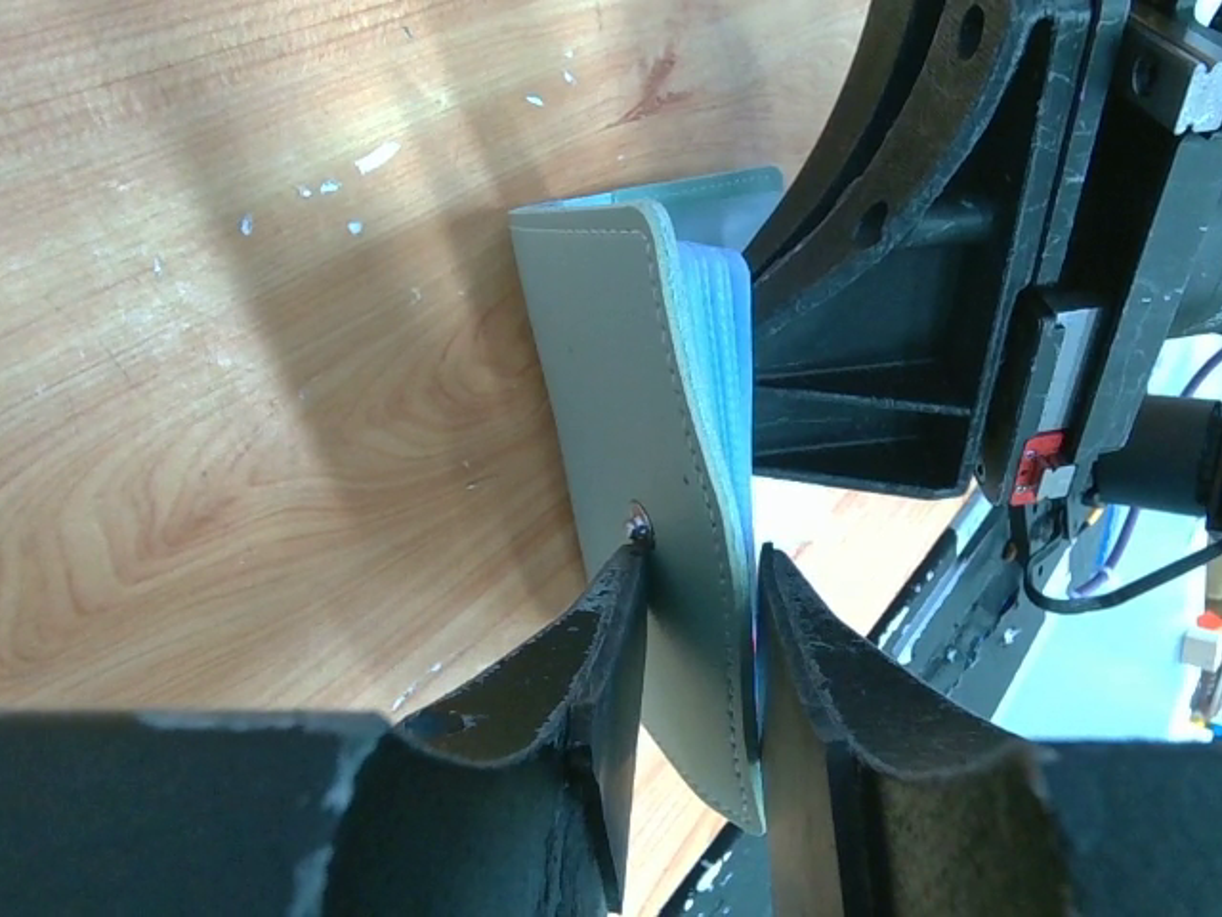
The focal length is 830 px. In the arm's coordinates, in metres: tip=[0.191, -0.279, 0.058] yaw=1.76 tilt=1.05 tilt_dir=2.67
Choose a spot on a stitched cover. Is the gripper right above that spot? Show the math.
Stitched cover: pixel (640, 383)
Where the gripper would land: (531, 522)
Offset right in the picture: about -0.016 m, ignoring height (the point only appears right of the landing spot because of the viewpoint)
Offset up in the picture: about 0.033 m
Picture right, in the arm's axes = (cos(yaw), sin(yaw)) = (cos(1.76), sin(1.76)) = (-0.188, 0.982)
Picture up, in the arm's axes = (-sin(yaw), cos(yaw)) = (-0.982, -0.188)
Move = offset right * picture right + offset up * picture up = -0.016 * (-0.188, 0.982) + 0.033 * (-0.982, -0.188) = (-0.029, -0.022) m
Target = tip + move = (0.191, -0.279) + (-0.029, -0.022) = (0.162, -0.301) m
Distance to move = sqrt((-0.029)^2 + (-0.022)^2) = 0.036 m
Lined up (within 0.02 m)? 0.036 >= 0.02, so no
